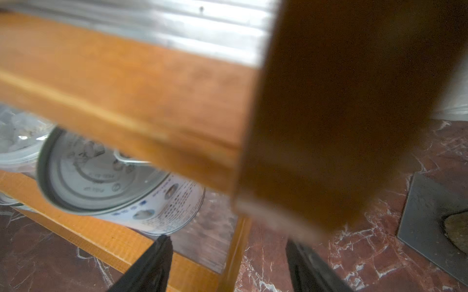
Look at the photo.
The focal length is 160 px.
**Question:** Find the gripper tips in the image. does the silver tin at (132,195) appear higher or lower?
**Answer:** The silver tin at (132,195) is higher in the image.

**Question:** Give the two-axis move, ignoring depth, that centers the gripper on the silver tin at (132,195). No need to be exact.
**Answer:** 0.05 metres left and 0.03 metres up to line up with the silver tin at (132,195).

